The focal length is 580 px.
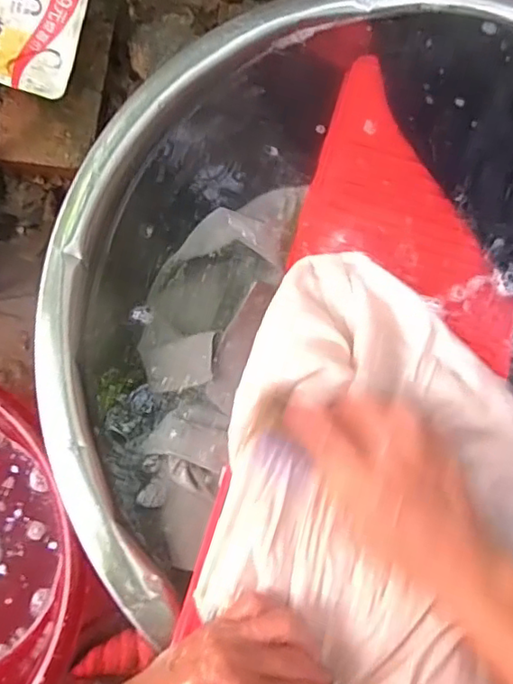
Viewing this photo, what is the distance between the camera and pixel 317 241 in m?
0.495

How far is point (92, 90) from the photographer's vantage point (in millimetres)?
626

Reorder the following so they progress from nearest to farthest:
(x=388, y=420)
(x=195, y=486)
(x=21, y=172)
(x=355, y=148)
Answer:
(x=388, y=420) → (x=195, y=486) → (x=355, y=148) → (x=21, y=172)

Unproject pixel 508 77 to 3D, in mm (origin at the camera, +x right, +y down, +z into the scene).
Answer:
(230, -241, 530)

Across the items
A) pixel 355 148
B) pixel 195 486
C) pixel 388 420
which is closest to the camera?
pixel 388 420

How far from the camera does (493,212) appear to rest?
51.1 centimetres

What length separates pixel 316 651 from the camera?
387mm

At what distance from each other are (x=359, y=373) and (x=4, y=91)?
1.652 ft

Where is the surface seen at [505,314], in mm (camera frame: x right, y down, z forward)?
(211, -23, 495)

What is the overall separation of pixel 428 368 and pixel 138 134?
1.037 ft

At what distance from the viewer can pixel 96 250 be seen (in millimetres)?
493

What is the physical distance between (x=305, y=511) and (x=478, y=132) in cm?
36.4

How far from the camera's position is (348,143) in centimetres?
52.2

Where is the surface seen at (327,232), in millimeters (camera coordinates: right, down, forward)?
(60, -93, 493)

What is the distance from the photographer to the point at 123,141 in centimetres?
50.1

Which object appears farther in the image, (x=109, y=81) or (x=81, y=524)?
(x=109, y=81)

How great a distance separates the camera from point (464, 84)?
527 millimetres

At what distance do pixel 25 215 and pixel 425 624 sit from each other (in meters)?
0.547

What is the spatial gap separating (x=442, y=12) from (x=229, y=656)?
0.558 metres

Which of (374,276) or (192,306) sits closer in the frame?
(374,276)

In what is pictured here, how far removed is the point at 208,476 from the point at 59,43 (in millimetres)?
469

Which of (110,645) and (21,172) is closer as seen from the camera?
(110,645)

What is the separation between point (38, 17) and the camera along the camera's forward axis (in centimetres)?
59.5
